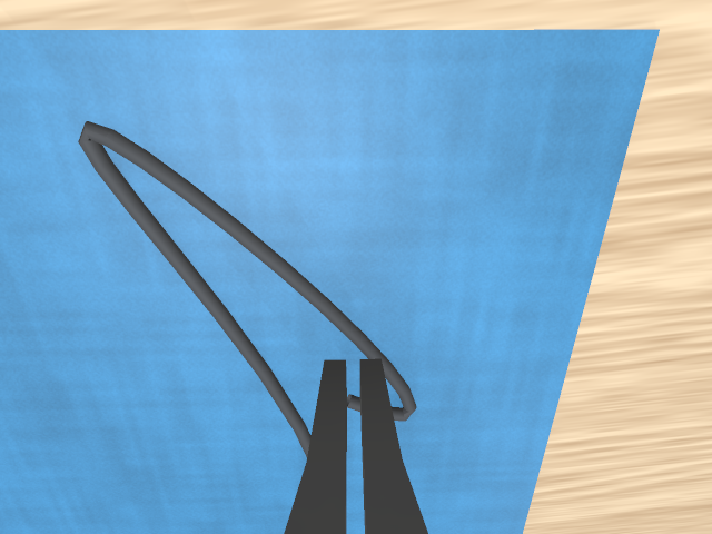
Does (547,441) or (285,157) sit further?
(547,441)

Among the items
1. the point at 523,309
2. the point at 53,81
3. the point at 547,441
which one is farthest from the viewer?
the point at 547,441

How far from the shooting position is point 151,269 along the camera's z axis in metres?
0.12

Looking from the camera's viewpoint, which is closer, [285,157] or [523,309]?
[285,157]

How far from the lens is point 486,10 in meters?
0.10

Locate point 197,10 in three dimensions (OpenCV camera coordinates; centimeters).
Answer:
(-3.7, -5.9, 9.7)

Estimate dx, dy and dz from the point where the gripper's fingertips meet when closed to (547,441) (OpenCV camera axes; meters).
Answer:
(0.074, 0.032, 0.026)

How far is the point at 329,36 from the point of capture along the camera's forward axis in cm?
9.9

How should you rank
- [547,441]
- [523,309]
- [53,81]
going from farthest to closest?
[547,441], [523,309], [53,81]

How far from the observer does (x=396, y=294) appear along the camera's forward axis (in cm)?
13.0

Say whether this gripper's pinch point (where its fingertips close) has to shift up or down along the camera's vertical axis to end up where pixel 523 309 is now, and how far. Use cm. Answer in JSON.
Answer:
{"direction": "up", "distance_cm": 2.1}

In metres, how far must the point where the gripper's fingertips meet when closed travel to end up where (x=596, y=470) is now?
0.11

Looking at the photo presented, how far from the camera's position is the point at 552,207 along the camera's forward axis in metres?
0.12

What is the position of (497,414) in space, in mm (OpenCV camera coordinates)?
(51, 54, 153)

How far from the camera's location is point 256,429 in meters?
0.15

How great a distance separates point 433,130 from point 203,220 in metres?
0.07

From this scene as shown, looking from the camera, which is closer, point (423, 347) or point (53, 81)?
point (53, 81)

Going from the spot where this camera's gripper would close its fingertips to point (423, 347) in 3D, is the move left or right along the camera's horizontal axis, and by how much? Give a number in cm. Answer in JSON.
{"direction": "right", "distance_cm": 2.3}

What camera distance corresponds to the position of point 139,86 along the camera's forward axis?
103 millimetres

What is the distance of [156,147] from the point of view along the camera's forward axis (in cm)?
10.9

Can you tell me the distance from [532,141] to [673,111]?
37 mm

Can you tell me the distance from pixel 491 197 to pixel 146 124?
9.3 centimetres

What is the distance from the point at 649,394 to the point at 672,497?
0.06 m

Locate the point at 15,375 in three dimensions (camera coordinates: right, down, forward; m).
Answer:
(-0.113, 0.036, 0.139)

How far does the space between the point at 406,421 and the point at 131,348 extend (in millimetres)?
97

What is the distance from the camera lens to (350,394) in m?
0.15

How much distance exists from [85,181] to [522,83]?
0.12 m
